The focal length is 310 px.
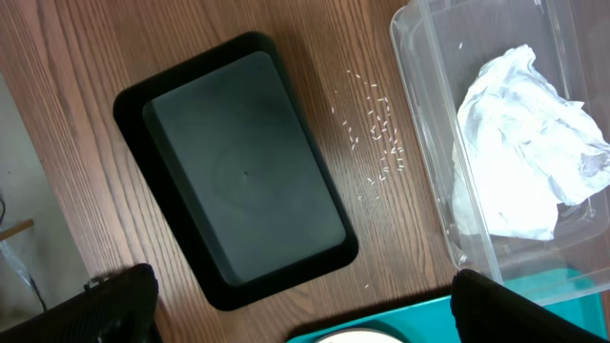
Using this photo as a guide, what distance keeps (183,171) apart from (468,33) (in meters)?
0.36

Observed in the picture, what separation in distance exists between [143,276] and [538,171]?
374mm

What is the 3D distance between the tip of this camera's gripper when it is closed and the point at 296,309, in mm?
338

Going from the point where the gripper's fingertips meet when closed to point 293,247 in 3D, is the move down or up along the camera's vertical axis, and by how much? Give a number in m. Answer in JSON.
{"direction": "down", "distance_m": 0.059}

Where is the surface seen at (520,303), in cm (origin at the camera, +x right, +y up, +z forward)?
(4.9, -3.0, 7.0)

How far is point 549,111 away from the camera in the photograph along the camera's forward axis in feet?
1.03

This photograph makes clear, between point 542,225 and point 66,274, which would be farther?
point 66,274

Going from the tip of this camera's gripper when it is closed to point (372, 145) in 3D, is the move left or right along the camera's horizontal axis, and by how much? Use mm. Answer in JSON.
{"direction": "right", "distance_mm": 79}

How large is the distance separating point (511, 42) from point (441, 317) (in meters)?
0.34

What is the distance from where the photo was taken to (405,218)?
37.9cm

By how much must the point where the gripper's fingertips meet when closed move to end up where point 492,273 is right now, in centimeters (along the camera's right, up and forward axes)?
(17.5, -6.1, 19.2)

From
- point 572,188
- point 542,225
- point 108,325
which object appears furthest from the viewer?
point 542,225

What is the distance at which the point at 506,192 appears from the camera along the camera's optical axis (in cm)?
34.3

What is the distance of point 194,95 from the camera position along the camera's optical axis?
14.15 inches

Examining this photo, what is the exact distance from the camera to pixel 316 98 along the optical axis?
35.9 centimetres

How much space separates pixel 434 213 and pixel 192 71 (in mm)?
329

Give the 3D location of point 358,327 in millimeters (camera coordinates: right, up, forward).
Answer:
(68, -200, 399)

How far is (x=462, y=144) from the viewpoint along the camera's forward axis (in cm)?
27.1

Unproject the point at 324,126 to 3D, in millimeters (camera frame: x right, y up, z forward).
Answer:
(21, 55, 364)

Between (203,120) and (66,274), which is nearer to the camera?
(203,120)

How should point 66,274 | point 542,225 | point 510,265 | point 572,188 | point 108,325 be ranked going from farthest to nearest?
point 66,274 → point 510,265 → point 542,225 → point 572,188 → point 108,325

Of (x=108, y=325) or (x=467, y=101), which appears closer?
(x=108, y=325)

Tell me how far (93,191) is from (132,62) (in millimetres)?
166

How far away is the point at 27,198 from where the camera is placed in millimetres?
1261

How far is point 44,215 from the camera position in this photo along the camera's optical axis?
4.164ft

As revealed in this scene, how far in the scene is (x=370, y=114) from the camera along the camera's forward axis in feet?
1.18

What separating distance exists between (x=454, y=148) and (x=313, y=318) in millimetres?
275
